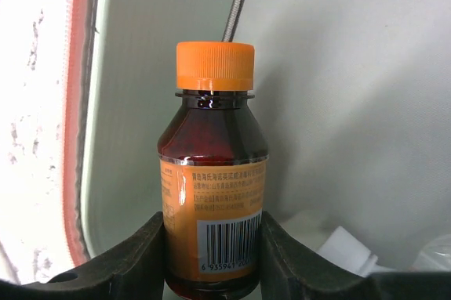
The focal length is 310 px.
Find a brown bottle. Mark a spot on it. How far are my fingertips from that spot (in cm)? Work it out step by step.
Where the fingertips would meet: pixel (214, 220), depth ≈ 14.9 cm
Brown bottle: pixel (212, 148), depth ≈ 10.4 cm
Ahead = object depth − fingertip depth = 10.4 − 14.9 = -4.5 cm
Right of the fingertips ≈ 0.1 cm
Down from the fingertips ≈ -3.0 cm
Distance = √(ahead² + right² + down²) = √((-4.5)² + 0.1² + (-3.0)²) = 5.4 cm
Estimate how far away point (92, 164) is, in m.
0.14
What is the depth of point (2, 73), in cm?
35.7
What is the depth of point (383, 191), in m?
0.14
